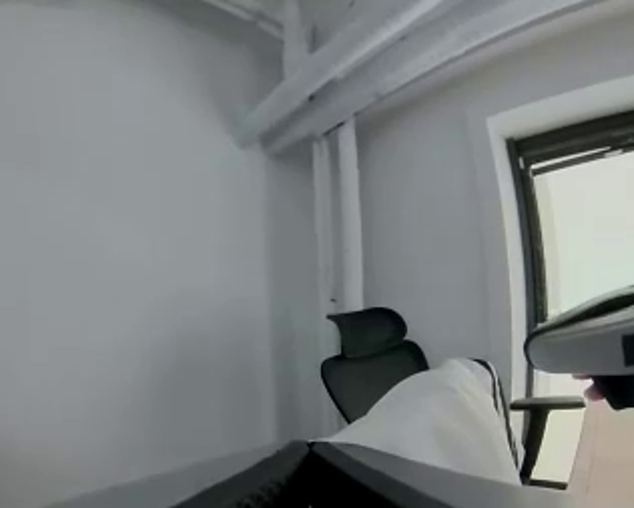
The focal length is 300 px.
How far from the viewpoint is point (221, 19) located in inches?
70.79

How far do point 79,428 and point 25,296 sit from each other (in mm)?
607

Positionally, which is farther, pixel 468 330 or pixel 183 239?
pixel 183 239

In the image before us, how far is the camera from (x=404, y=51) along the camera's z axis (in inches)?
43.78

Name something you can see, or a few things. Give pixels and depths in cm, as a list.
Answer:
- chair [370,356]: 97.9 cm

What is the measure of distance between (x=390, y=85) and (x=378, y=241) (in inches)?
29.11

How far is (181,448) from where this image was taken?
121.5 cm

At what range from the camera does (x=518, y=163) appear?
129.9cm

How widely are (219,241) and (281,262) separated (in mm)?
407

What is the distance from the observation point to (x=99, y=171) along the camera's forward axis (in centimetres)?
121.1

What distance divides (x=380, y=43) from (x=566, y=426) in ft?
5.901

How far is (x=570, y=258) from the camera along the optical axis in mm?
1188

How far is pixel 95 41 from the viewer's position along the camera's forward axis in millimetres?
1236

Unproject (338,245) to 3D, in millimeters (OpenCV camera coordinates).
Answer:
(105, -41, 1509)

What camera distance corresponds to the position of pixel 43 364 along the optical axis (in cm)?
91.8

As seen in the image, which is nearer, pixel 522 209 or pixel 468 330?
pixel 468 330

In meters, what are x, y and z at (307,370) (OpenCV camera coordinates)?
(-0.054, 0.729, 1.800)
